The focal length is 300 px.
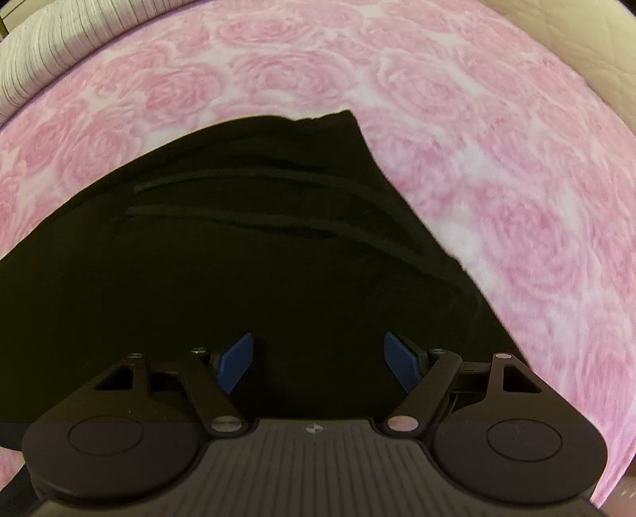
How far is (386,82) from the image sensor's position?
0.27 m

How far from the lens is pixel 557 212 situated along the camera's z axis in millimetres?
217

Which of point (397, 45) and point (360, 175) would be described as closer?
point (360, 175)

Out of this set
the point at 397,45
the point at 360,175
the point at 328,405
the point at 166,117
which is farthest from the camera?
the point at 397,45

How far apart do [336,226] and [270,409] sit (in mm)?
116

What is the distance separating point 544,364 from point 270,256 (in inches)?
8.66

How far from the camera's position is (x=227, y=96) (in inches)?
9.95

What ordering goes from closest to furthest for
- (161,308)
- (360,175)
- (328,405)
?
(328,405) → (161,308) → (360,175)

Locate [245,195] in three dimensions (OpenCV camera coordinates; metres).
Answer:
(-0.049, -0.054, 0.199)

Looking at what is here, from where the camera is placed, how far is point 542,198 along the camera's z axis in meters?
0.22

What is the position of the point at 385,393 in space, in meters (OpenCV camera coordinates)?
(0.038, 0.066, 0.150)

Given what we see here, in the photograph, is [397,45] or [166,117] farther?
[397,45]

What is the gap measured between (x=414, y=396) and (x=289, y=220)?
143mm

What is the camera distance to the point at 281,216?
0.623 feet

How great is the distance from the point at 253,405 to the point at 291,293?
0.231ft

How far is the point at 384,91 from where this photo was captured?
0.26m

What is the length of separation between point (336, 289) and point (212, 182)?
121mm

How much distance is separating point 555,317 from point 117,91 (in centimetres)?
52.8

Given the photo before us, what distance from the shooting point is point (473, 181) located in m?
0.23

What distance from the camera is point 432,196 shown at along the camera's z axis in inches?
8.56

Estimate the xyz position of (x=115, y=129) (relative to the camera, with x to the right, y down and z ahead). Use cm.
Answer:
(-21.8, -15.7, 24.1)

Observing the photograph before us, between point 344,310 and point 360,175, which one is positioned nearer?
point 344,310

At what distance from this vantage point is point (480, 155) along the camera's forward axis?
23.6 centimetres
